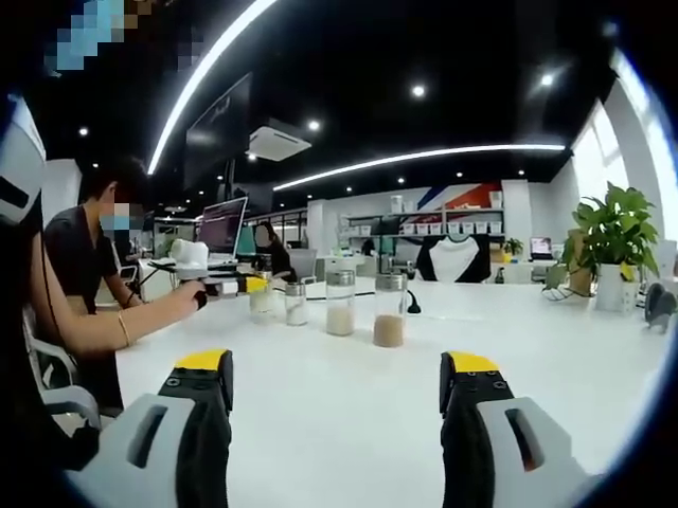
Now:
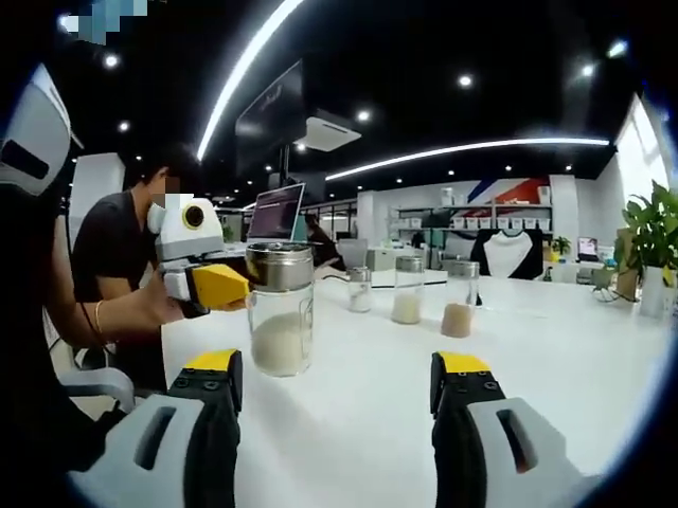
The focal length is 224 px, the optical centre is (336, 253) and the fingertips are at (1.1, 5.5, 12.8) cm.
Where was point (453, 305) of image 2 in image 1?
[383, 316]
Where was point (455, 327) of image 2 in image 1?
[387, 337]
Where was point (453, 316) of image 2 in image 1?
[384, 327]
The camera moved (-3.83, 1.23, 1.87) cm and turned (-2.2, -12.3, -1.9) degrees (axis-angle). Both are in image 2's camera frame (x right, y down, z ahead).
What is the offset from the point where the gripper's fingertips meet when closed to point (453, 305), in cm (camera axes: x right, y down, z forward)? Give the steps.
Match in image 1: (383, 316)
Lens distortion: too large to triangulate
Estimated depth: about 31.1 cm
Right of the camera: about 18.5 cm
Down from the camera: about 8.2 cm
From the fingertips = (right, down, depth) - fingertips = (18.5, 8.2, 31.1) - (1.1, 5.5, 12.8) = (17.4, 2.7, 18.3) cm
Between the fingers? no
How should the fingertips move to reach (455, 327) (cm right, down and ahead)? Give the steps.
Match in image 1: (387, 337)
Lens distortion: too large to triangulate
Estimated depth: about 30.6 cm
Right of the camera: about 18.9 cm
Down from the camera: about 11.8 cm
From the fingertips = (right, down, depth) - fingertips = (18.9, 11.8, 30.6) - (1.1, 5.5, 12.8) = (17.8, 6.3, 17.8) cm
Between the fingers? no
